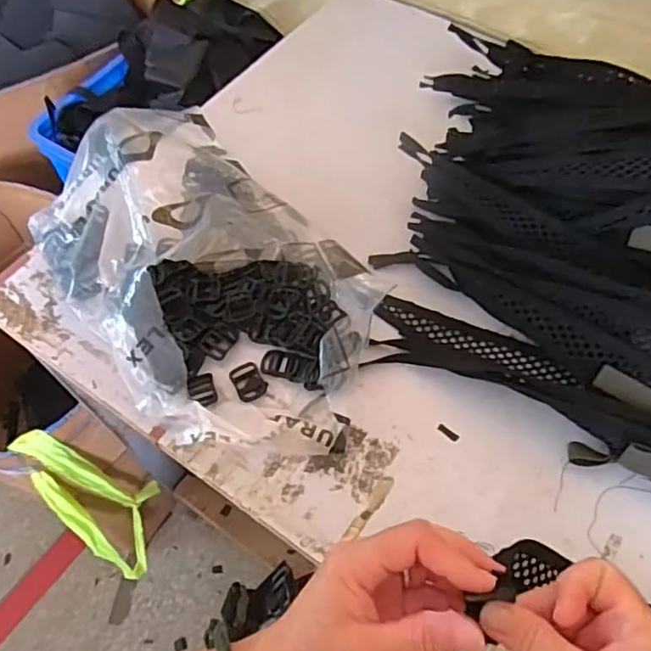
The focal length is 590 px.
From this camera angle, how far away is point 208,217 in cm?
50.7

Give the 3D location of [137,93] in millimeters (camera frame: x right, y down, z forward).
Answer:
(-337, -414, 1056)

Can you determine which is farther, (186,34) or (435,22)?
(186,34)

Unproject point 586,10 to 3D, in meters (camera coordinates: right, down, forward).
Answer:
(0.352, -0.426, 0.797)

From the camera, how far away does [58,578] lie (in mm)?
1150

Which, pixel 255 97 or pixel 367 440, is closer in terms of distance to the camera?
pixel 367 440

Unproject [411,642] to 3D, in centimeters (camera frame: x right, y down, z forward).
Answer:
(4.1, 15.3, 28.4)

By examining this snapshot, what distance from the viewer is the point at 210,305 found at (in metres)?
0.577

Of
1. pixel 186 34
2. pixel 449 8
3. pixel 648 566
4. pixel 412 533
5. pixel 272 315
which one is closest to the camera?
pixel 412 533

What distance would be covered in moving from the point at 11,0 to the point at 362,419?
130.3 centimetres

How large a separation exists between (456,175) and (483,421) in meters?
0.242

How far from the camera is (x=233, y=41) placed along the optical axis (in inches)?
40.16

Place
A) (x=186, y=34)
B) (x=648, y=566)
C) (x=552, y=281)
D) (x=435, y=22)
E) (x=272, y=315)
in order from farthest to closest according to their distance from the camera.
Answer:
(x=186, y=34)
(x=435, y=22)
(x=272, y=315)
(x=552, y=281)
(x=648, y=566)

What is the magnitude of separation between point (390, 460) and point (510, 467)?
0.323 feet

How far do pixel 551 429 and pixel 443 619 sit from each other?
251mm

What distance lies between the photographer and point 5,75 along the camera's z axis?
4.377 ft

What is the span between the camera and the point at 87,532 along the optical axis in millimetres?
916

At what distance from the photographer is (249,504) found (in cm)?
48.1

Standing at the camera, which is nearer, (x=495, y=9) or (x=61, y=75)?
(x=495, y=9)

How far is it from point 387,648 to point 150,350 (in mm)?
300

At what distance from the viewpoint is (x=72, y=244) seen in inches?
22.54

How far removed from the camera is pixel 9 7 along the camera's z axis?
128.4 cm

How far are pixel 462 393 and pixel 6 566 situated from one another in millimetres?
1087
